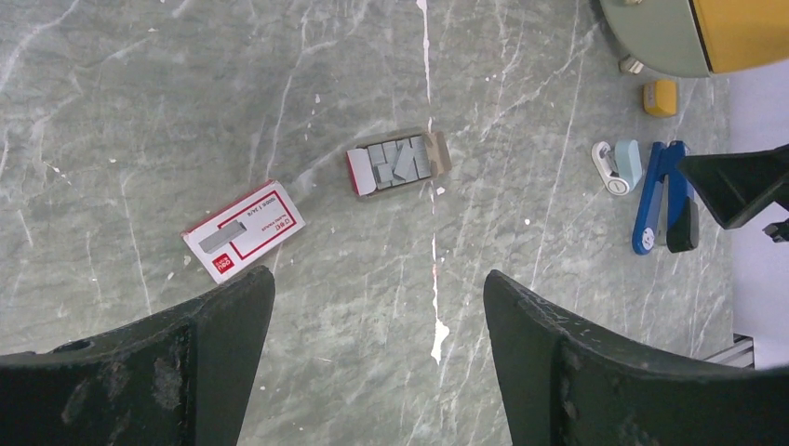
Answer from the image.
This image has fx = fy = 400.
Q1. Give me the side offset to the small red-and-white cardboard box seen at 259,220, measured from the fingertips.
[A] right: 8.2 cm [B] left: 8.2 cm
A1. B

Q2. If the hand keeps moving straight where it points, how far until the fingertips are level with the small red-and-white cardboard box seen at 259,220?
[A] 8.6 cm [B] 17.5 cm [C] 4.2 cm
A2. A

